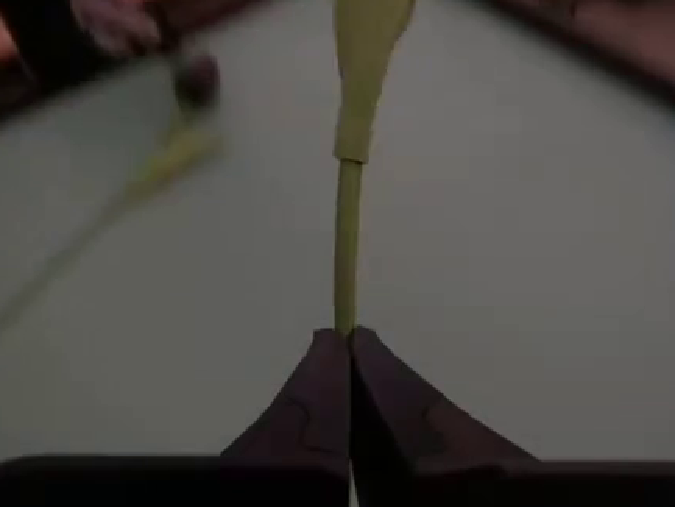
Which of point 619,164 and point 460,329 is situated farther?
point 619,164

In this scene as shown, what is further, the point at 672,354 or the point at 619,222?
the point at 619,222

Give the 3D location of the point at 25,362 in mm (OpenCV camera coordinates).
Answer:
(-185, 65, 283)

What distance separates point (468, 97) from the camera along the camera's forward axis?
42.8 cm

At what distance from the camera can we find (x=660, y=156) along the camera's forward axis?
40.4 cm

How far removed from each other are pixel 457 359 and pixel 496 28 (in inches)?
13.02

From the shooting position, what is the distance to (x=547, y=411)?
29.1cm

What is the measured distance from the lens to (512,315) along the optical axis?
322mm

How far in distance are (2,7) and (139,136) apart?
13.8 centimetres

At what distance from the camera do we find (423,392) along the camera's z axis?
0.250ft

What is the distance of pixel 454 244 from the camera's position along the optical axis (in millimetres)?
348

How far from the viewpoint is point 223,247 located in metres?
0.335

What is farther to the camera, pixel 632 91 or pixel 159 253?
pixel 632 91

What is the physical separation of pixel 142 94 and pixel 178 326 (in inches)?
8.56

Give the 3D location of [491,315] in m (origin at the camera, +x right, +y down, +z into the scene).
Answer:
(0.095, 0.039, 0.321)

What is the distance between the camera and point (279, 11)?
1.577 feet

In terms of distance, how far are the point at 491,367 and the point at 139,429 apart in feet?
0.669
